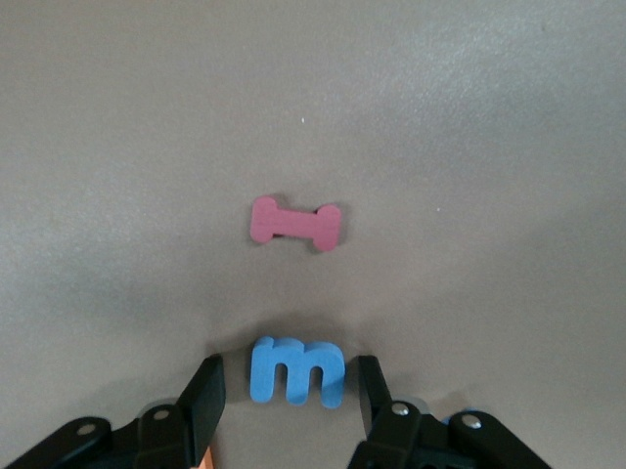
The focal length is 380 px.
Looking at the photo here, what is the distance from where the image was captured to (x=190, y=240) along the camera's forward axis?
14.7 cm

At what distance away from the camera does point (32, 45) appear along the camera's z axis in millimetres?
138

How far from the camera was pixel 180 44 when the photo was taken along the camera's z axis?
138 millimetres

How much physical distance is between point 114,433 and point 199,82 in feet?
0.394

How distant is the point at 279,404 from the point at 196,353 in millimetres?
40

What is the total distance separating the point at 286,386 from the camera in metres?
0.155

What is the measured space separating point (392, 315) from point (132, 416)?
11.6 cm

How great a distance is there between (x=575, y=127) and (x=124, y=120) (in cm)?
17.0

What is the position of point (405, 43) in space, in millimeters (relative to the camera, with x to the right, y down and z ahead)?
(33, -71, 138)

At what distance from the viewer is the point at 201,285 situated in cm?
15.0

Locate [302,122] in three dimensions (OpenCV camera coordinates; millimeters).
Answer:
(-5, -43, 142)

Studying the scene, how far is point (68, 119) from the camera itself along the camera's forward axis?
0.465ft

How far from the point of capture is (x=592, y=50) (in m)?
0.138

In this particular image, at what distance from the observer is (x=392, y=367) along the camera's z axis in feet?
0.505
